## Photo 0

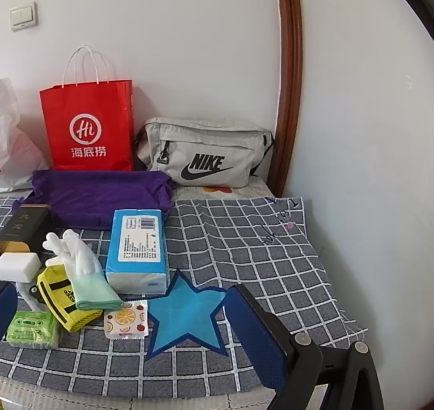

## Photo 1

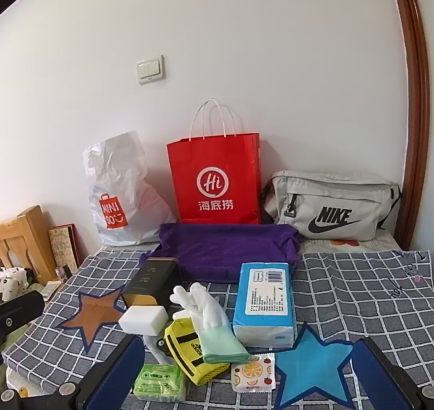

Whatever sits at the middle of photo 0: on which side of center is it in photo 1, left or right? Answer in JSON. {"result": "right"}
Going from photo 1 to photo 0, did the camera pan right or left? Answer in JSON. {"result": "right"}
